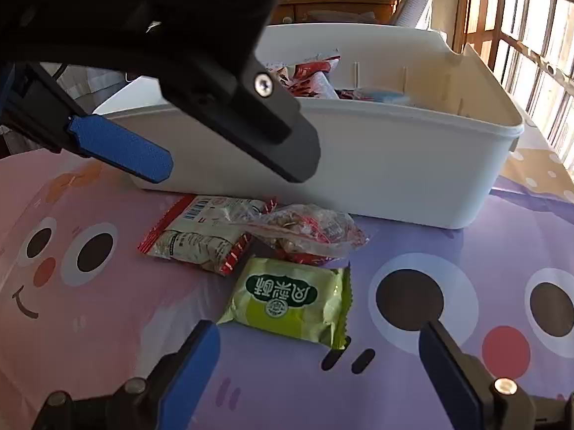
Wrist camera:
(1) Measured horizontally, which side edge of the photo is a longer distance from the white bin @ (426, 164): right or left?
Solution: left
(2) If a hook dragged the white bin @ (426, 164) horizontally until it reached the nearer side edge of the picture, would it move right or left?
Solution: right
